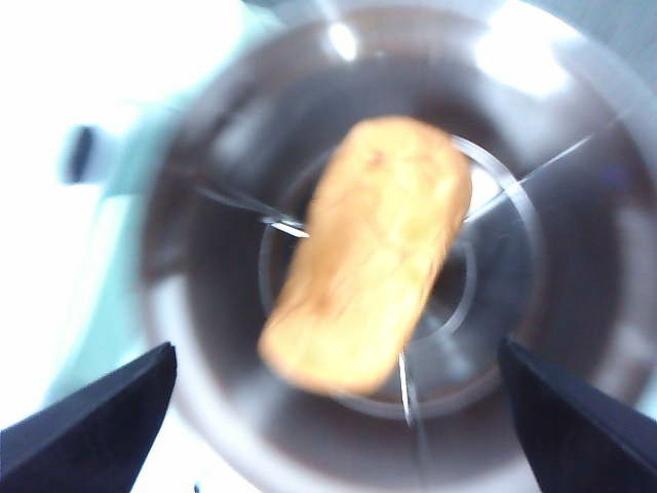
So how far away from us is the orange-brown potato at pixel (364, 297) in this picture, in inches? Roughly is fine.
approx. 5 inches
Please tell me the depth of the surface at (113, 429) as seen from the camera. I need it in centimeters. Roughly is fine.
approx. 9 centimeters
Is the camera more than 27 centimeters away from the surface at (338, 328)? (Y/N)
N
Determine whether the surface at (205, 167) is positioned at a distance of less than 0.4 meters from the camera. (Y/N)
Y
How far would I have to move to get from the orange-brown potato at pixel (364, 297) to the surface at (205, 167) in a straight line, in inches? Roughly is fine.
approx. 3 inches
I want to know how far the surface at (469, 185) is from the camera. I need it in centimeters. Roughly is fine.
approx. 14 centimeters
